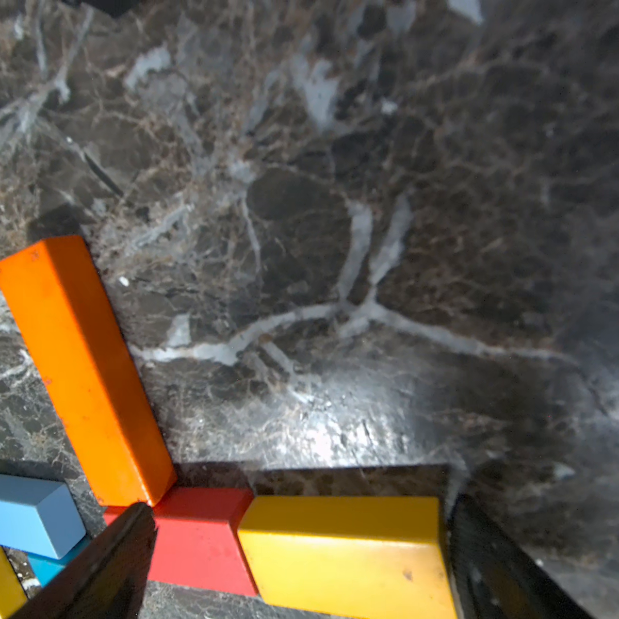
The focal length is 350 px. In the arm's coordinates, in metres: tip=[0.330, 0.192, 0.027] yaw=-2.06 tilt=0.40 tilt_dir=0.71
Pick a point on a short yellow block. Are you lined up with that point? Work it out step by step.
Short yellow block: pixel (345, 553)
Spot straight below the gripper: (319, 474)
Gap right in the picture ~ 0.012 m
Gap up in the picture ~ -0.010 m
Picture right, in the arm's axes = (cos(yaw), sin(yaw)) = (cos(-2.06), sin(-2.06)) = (-0.470, -0.883)
Picture up, in the arm's axes = (-sin(yaw), cos(yaw)) = (0.883, -0.470)
Move = gap right * picture right + gap up * picture up = 0.012 * (-0.470, -0.883) + (-0.010) * (0.883, -0.470) = (-0.014, -0.006) m
New position = tip + move = (0.330, 0.192) + (-0.014, -0.006) = (0.316, 0.186) m
Length of the move = sqrt((-0.014)**2 + (-0.006)**2) = 0.015 m
Lined up (within 0.02 m)? 0.015 < 0.02, so yes
